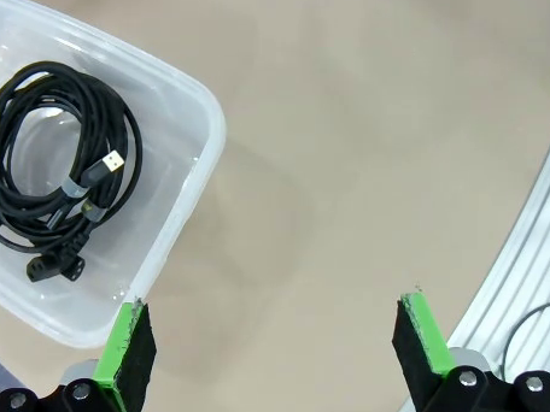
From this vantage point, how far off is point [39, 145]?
38.9 centimeters
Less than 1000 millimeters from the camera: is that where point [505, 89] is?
Yes
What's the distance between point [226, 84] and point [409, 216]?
21.7 centimeters
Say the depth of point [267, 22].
42.3 centimeters
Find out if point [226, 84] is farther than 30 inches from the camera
No
